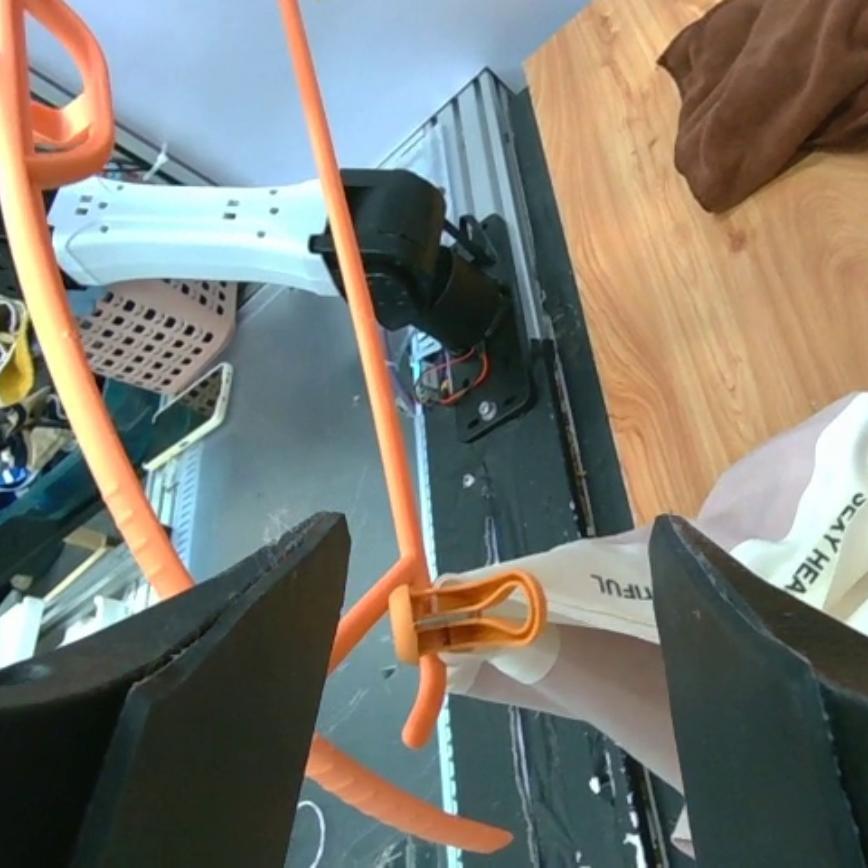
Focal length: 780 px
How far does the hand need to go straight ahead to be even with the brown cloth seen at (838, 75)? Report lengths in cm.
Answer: Approx. 33.7 cm
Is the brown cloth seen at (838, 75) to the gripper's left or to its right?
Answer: Right
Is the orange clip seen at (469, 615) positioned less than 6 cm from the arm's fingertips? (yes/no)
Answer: Yes
